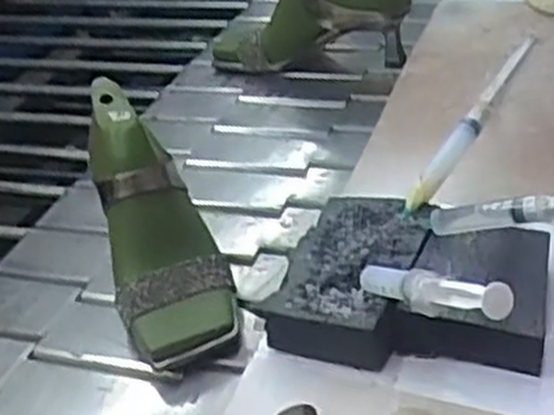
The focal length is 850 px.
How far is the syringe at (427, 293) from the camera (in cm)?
44.6
